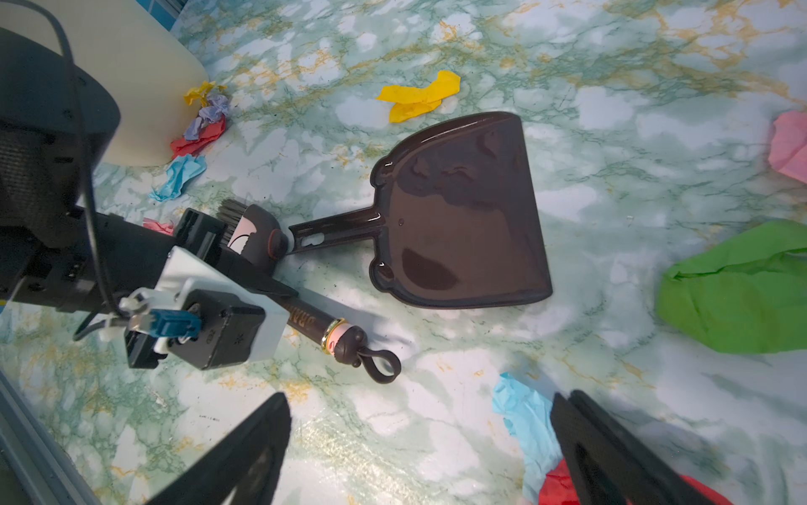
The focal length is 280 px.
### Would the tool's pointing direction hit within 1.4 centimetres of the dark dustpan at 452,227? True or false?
False

